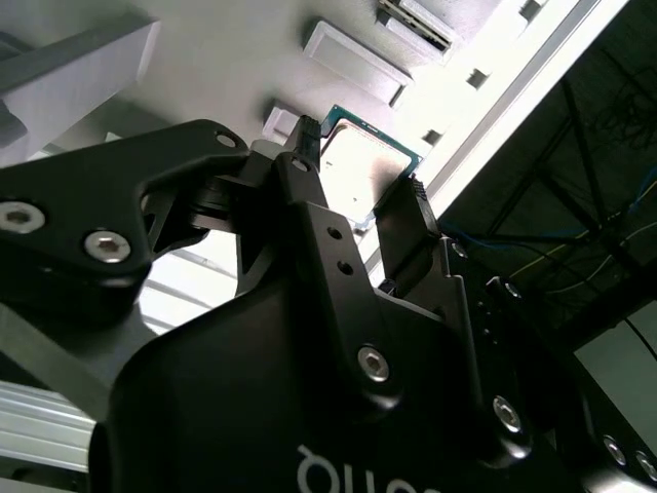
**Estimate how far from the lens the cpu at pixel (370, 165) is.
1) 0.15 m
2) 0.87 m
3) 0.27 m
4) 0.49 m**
1

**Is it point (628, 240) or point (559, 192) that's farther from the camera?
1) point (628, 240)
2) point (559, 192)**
1

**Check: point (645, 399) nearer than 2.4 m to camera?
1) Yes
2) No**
1

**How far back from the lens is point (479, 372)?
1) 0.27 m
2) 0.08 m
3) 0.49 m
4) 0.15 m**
2

